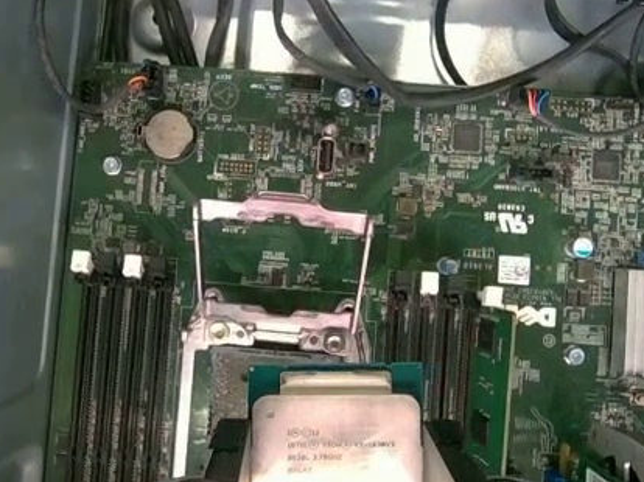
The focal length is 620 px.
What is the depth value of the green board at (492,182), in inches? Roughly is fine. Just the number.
10
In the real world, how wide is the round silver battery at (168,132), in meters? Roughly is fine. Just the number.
0.02
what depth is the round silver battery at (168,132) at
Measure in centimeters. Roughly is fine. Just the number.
25
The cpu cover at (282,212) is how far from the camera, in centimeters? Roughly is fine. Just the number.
25
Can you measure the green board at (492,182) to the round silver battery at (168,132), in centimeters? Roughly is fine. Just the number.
13
